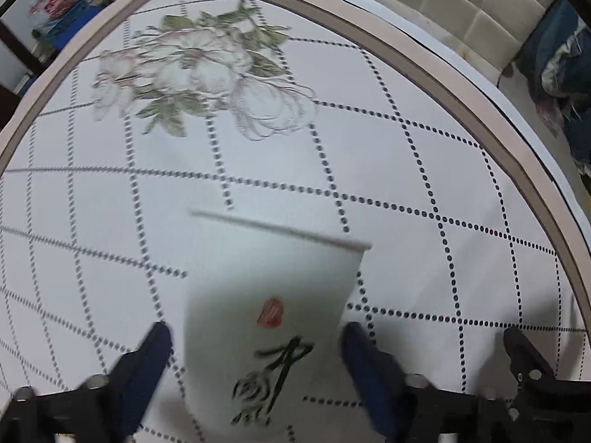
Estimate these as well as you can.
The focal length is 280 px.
The white cup at [269, 289] measures 4 inches across.
